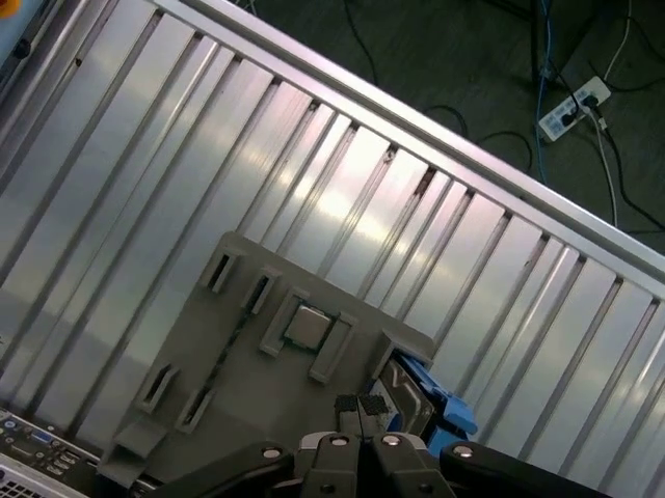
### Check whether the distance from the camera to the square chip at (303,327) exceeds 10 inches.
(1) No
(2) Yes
2

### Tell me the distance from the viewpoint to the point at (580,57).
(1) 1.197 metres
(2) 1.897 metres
1

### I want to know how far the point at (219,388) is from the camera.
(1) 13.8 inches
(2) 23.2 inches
1

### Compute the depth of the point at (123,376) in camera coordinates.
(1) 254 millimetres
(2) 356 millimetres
2

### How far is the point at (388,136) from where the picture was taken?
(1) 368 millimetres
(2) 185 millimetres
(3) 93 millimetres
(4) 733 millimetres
1

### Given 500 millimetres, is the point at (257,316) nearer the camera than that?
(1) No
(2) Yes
2

